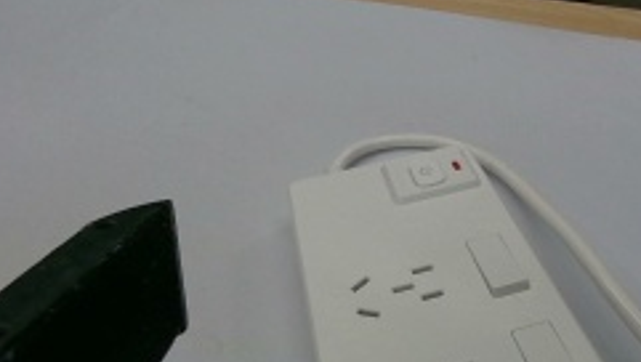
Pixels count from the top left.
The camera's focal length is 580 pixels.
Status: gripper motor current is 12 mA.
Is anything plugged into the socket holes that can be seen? No, the visible socket holes are empty.
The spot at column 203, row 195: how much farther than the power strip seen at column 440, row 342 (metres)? 0.123 m
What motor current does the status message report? 12 mA
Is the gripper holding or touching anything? No, the part of the gripper in view isn't holding or touching anything.
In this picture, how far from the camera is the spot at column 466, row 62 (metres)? 0.371 m
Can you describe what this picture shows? A white power strip with its cable lies on a pale surface, with a dark gripper finger reaching in from the lower left.
